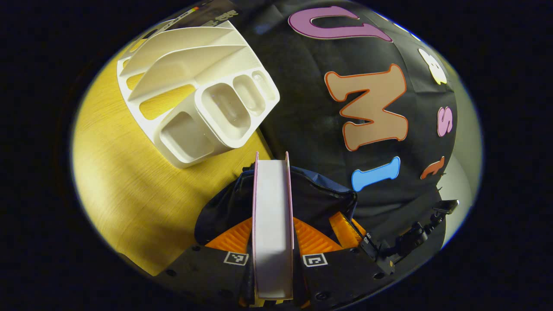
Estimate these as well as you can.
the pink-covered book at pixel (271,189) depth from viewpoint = 12.8 cm.
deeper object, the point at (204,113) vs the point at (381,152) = The point at (381,152).
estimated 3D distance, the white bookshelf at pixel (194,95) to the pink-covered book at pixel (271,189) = 13.5 cm.
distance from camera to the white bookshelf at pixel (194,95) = 11.1 cm.
